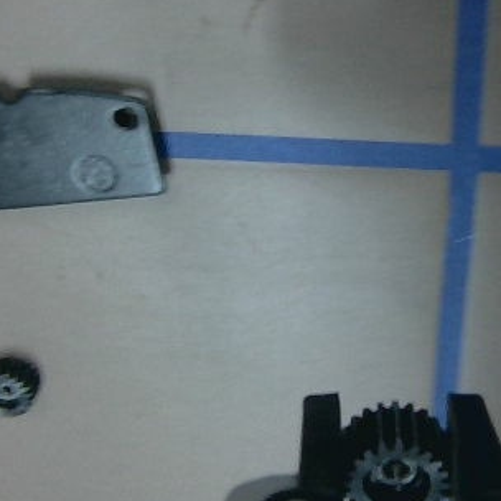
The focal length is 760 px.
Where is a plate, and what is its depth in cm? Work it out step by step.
Location: (25, 150)
Edge pixels: (20, 96), (31, 206)
Apparent size = sqrt((31 - 20)**2 + (206 - 96)**2) = 111 px
Actual size ~ 3.9 cm
Depth = focal length * actual size / apparent size = 760 * 3.9 / 111 = 26.7 cm
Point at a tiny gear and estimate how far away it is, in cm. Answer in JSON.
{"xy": [10, 384], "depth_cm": 29.6}
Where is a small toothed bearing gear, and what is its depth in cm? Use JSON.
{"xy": [393, 480], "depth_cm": 15.0}
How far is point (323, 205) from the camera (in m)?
0.27
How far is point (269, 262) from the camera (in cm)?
28.3
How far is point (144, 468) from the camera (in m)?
0.32
